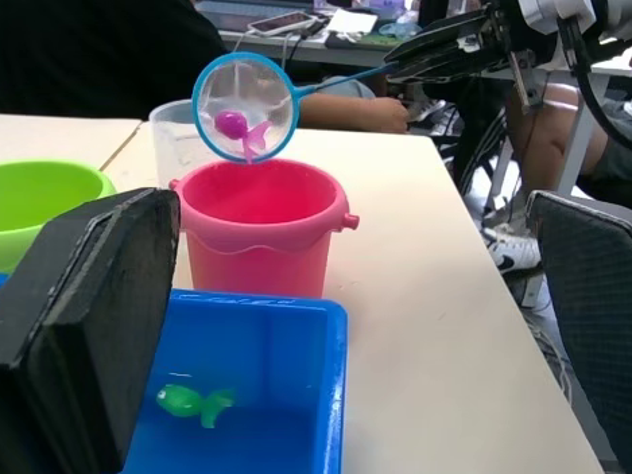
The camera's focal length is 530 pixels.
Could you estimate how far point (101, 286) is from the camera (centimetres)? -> 6.2 cm
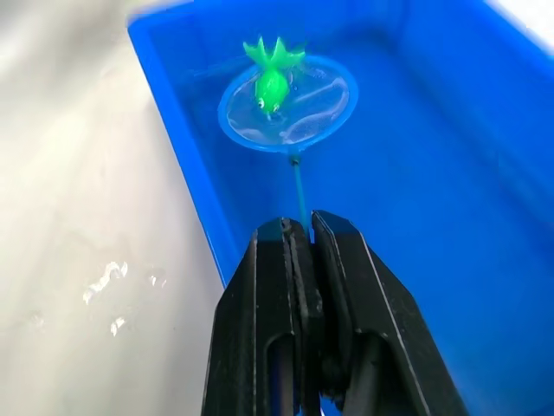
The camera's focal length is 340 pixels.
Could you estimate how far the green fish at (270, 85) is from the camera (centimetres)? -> 17.7 cm
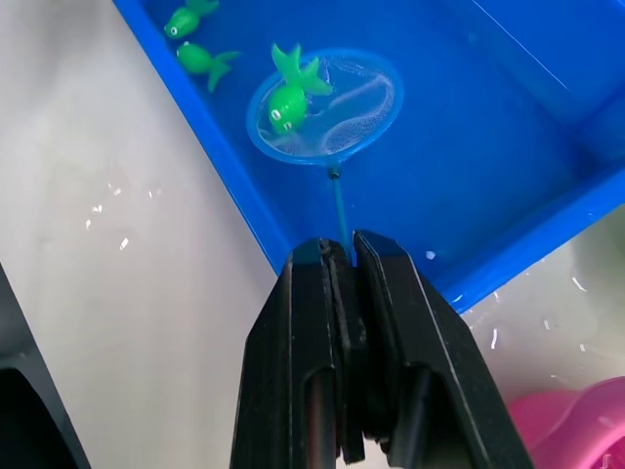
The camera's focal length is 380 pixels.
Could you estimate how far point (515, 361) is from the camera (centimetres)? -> 19.8 cm
